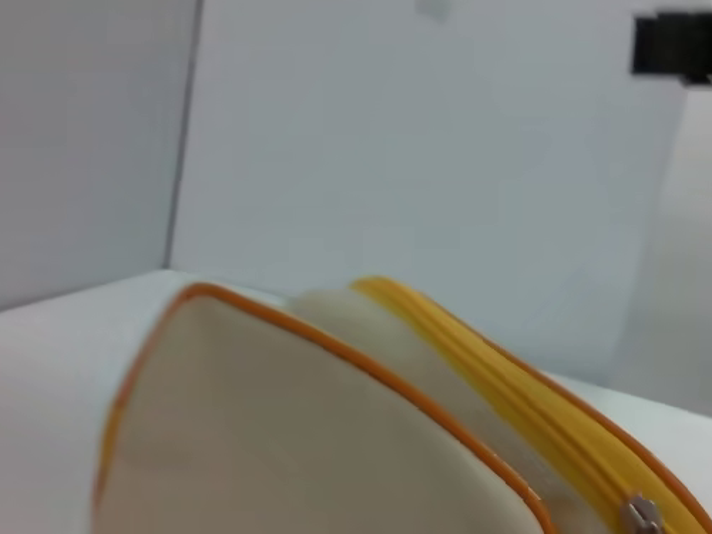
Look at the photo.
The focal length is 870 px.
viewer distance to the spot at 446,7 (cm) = 72.0
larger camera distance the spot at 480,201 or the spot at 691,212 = spot at 691,212
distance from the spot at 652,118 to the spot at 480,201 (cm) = 14.5
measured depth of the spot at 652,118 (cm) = 69.1
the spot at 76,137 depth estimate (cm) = 66.1
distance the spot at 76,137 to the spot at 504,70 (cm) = 34.3
